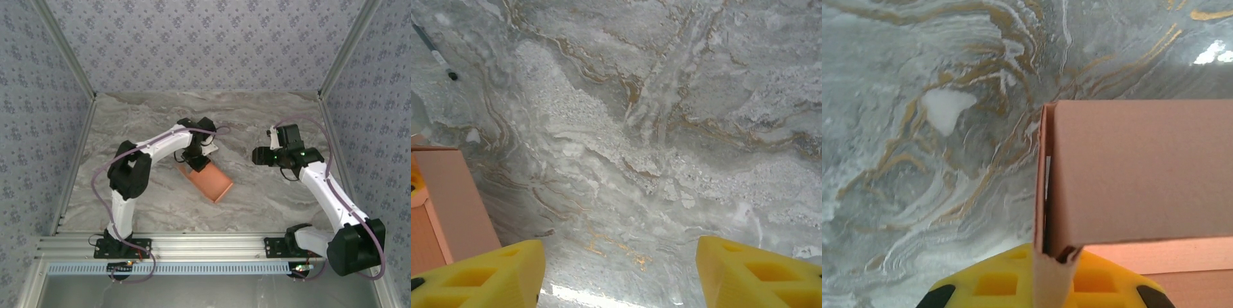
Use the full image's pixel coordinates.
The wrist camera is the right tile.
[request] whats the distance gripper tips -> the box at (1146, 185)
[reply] 0.056 m.
